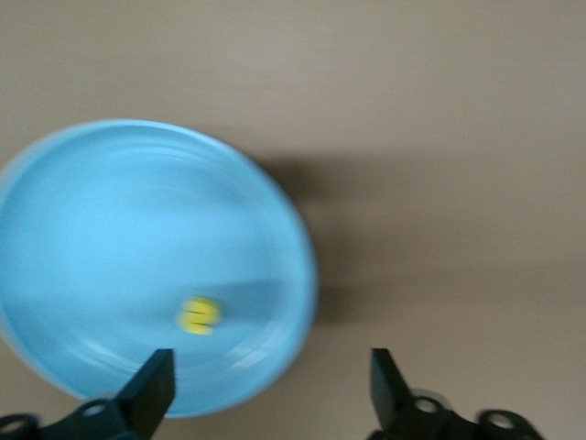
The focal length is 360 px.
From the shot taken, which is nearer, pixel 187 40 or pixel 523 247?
pixel 187 40

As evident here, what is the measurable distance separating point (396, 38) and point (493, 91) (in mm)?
68

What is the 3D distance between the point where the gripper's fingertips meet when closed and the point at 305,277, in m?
0.064

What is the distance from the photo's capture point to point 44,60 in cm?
20.3

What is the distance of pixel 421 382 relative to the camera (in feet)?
0.884

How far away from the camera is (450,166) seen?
0.224 metres

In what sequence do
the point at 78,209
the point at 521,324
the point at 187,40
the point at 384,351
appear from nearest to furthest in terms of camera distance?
the point at 384,351 < the point at 187,40 < the point at 78,209 < the point at 521,324

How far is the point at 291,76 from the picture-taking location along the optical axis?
0.682ft

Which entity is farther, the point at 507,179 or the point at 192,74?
the point at 507,179

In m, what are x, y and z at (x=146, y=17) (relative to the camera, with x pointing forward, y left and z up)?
(0.198, 0.084, 0.116)

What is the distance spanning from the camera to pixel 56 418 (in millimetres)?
273

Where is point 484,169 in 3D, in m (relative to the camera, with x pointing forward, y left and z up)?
(0.225, -0.120, 0.035)

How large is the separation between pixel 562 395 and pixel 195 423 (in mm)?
288

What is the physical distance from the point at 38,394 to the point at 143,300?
12.2 centimetres

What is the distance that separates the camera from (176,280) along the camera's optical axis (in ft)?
0.778

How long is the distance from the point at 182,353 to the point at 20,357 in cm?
12.1

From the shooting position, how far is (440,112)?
21.5cm

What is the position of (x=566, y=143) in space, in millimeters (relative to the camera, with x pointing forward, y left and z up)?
(221, -170, 51)

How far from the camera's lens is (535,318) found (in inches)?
10.05

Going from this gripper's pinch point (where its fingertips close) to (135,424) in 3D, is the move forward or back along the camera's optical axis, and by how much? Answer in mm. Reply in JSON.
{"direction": "back", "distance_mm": 51}

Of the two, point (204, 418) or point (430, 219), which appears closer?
point (430, 219)

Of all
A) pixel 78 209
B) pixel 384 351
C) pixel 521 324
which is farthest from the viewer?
pixel 521 324

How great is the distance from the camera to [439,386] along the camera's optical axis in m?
0.270

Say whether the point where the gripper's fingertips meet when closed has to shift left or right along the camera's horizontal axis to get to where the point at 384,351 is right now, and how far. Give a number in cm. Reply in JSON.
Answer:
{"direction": "right", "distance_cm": 4.6}

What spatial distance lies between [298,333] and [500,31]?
0.711 feet

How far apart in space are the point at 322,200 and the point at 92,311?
0.174 m

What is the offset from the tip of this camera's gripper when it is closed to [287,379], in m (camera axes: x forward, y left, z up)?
(0.102, -0.004, -0.055)
